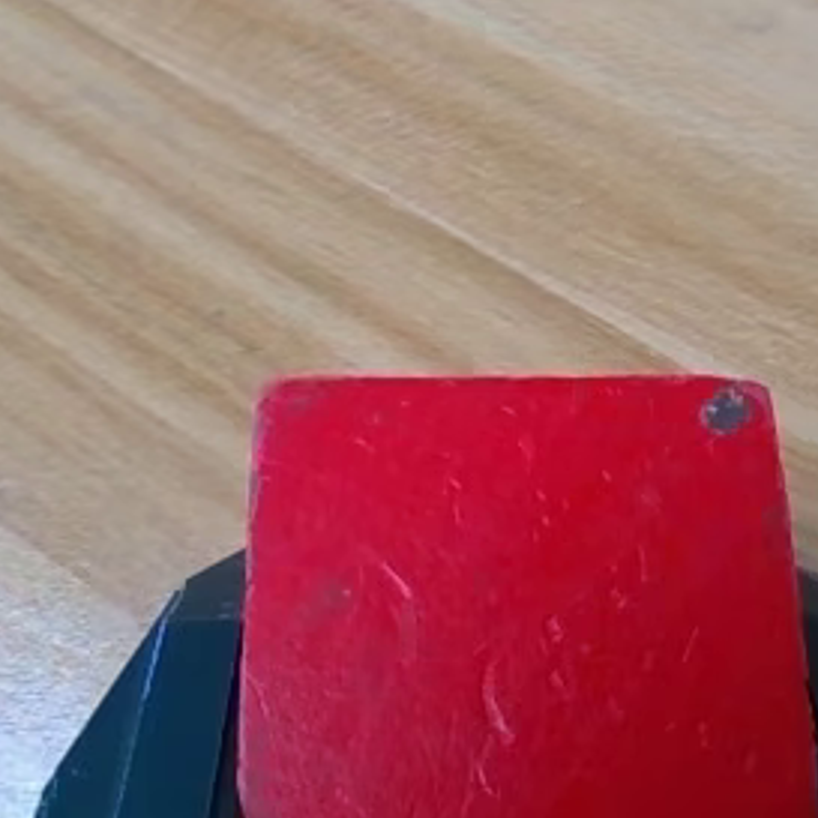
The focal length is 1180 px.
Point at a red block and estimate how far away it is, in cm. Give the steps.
Location: (531, 639)
Opposite edges: (244, 647), (804, 647)
Apparent size = 804 − 244 = 560 px
Actual size ≈ 4.3 cm
Depth = focal length × actual size / apparent size = 1180 × 4.3 / 560 = 9.1 cm
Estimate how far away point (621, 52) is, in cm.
15.3
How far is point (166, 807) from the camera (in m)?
0.09
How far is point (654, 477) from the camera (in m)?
0.09
